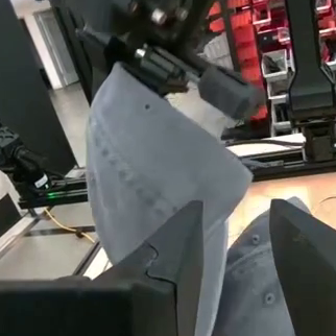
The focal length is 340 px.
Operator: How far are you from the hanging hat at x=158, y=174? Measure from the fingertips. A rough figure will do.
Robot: My estimate: 0.09 m.
